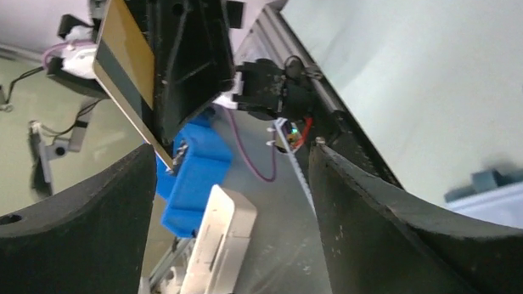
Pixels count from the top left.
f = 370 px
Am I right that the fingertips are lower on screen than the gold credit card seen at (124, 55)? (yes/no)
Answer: Yes
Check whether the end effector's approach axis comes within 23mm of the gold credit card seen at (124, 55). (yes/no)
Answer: No
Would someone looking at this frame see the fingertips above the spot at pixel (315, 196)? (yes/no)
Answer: Yes
